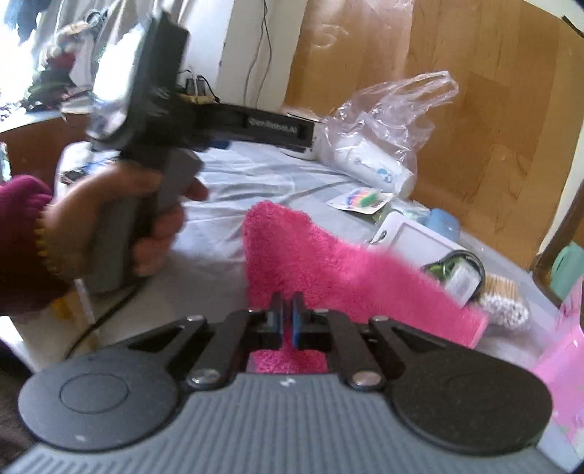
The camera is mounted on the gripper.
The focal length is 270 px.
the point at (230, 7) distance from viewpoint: 596 millimeters.
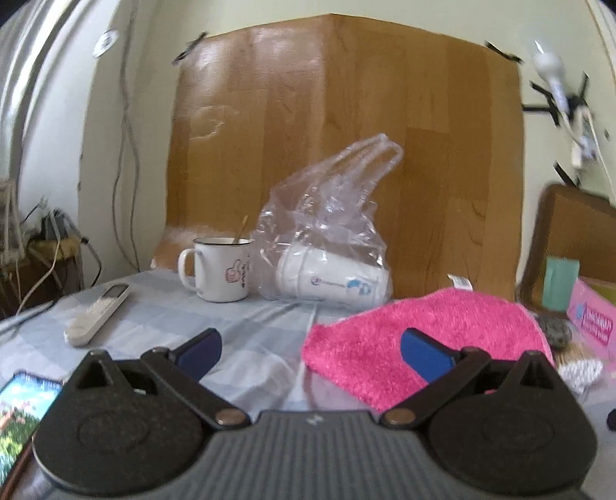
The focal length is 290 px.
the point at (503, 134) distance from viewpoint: 448 millimeters.
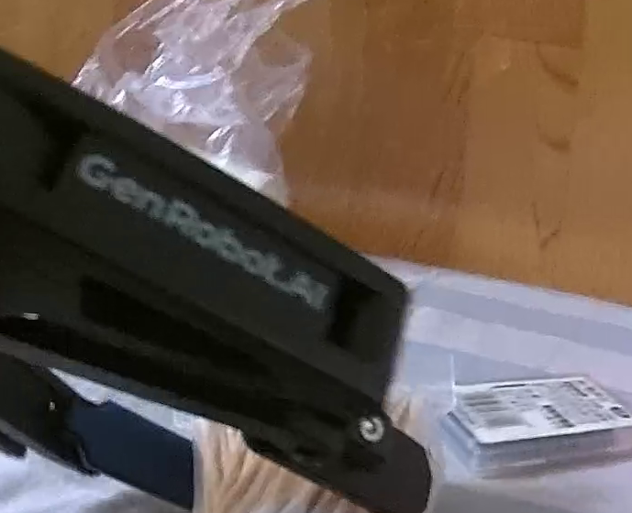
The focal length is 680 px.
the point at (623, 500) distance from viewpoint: 217 millimeters.
